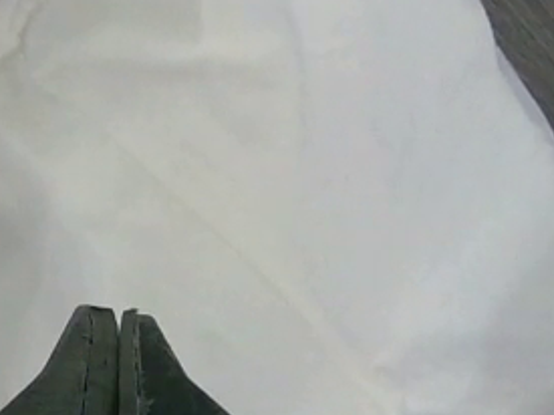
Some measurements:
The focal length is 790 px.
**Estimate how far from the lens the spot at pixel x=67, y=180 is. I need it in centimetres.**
19.5

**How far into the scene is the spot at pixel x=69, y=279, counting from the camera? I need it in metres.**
0.197

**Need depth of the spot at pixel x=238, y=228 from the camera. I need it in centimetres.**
23.2

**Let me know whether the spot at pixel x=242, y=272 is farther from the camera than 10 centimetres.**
yes

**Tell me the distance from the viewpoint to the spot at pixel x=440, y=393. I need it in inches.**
11.7

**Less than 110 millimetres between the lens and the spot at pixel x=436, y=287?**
no

